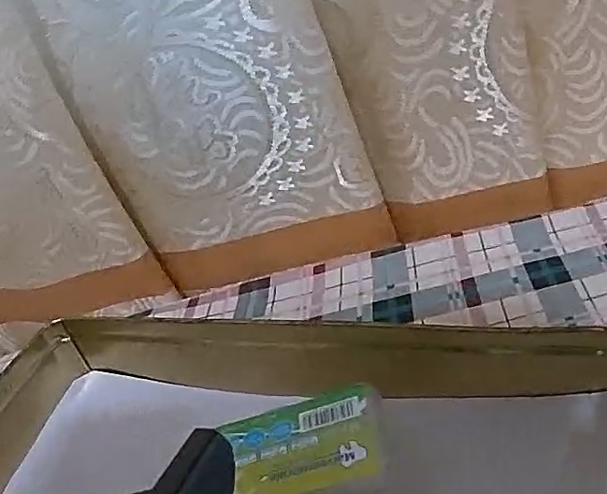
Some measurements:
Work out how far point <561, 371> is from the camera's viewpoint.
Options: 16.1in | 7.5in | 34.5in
7.5in

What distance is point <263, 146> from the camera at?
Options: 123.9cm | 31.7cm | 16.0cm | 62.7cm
31.7cm

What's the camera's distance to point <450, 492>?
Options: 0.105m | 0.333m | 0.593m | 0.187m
0.187m

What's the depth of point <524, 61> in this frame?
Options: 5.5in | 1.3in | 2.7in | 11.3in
11.3in

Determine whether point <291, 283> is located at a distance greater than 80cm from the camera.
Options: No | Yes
No

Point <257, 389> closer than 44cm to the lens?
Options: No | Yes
Yes

